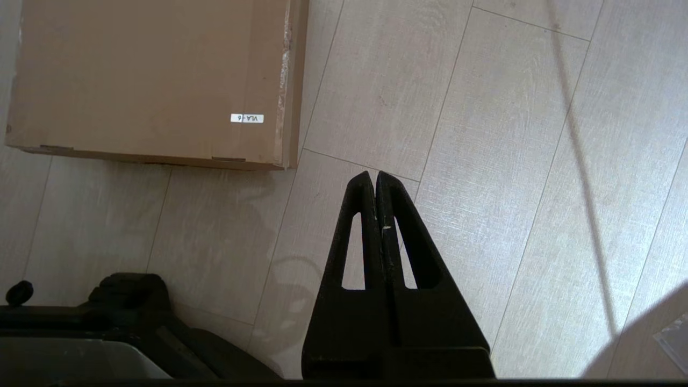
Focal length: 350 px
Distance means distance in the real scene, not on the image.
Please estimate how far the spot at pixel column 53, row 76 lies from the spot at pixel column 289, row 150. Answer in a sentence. The spot at pixel column 53, row 76 and the spot at pixel column 289, row 150 sit about 311mm from each other.
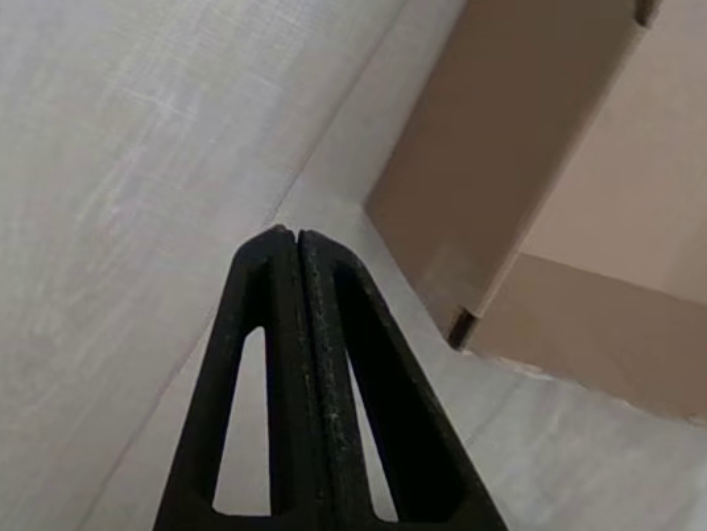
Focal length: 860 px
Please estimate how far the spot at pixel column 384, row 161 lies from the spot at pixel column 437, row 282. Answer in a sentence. The spot at pixel column 384, row 161 and the spot at pixel column 437, row 282 sit about 87mm from each other.
